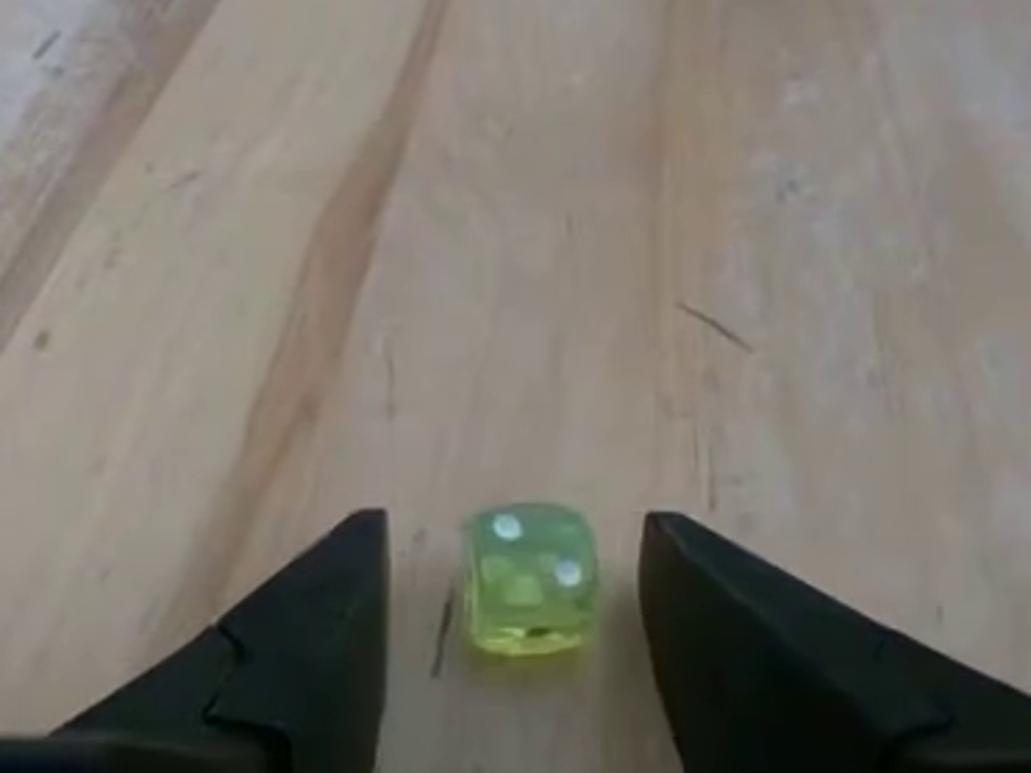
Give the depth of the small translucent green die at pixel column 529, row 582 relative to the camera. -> Approx. 101 mm.
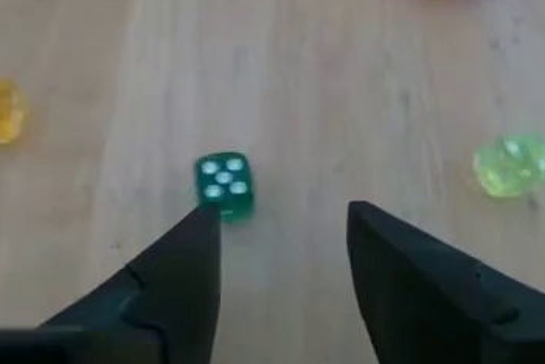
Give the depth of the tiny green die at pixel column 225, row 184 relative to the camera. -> Approx. 119 mm.
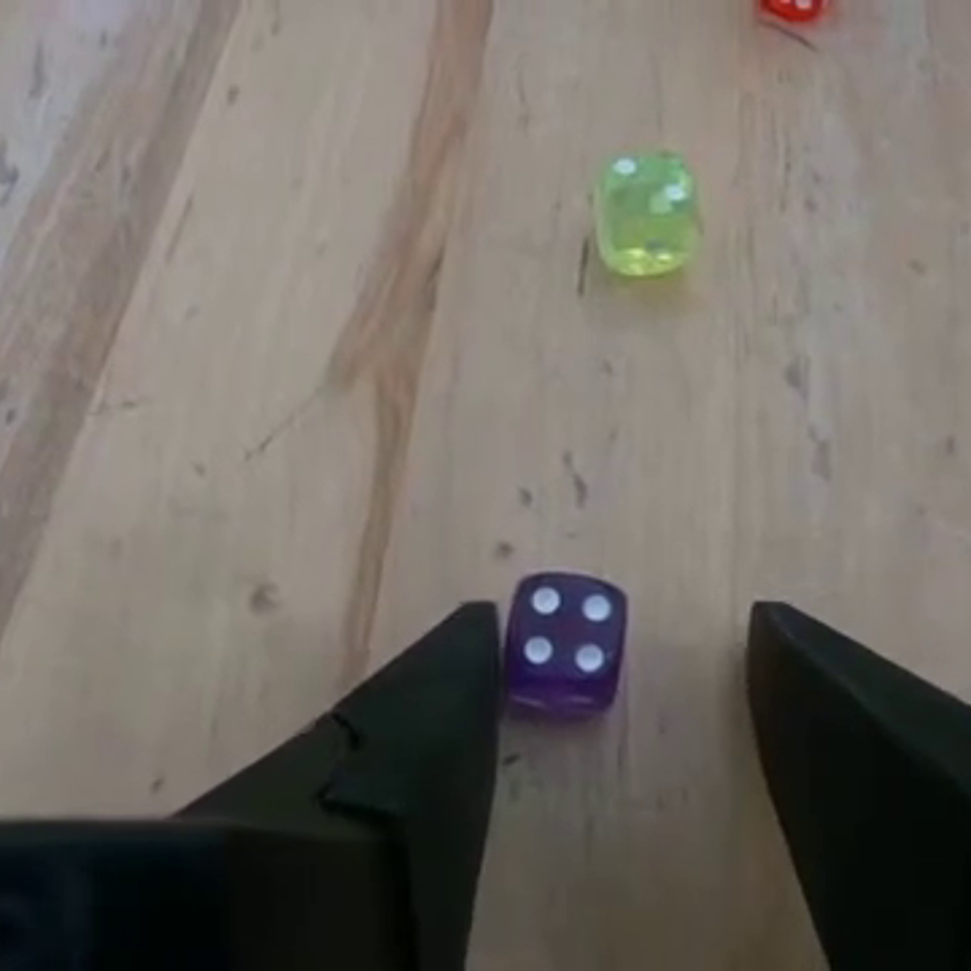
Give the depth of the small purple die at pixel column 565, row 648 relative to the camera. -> Approx. 103 mm.
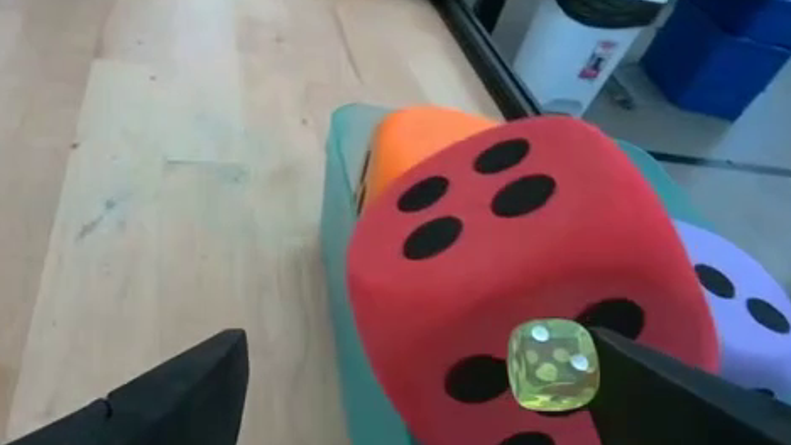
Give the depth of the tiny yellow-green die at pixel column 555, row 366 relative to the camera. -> Approx. 100 mm.
